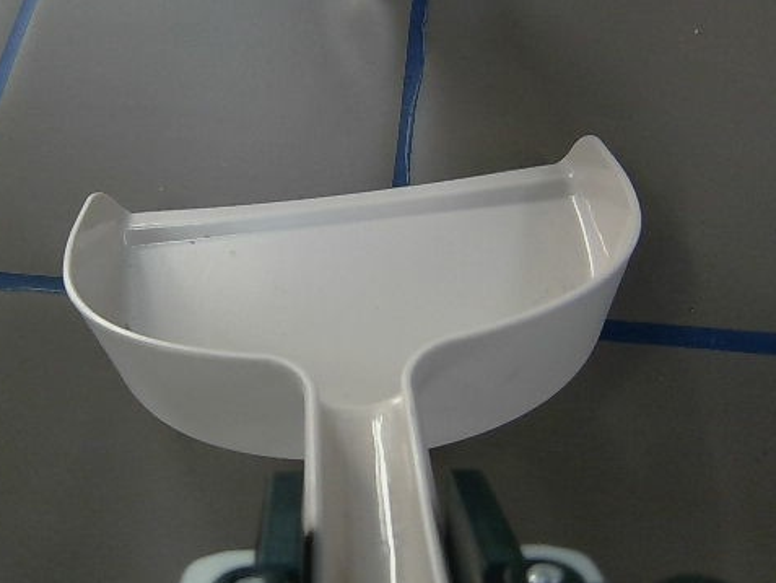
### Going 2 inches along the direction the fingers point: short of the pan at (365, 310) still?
Yes

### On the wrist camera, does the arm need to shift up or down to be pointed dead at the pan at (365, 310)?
Camera frame says up.

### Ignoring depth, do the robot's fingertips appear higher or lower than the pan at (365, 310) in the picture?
In the picture, the robot's fingertips appear lower than the pan at (365, 310).

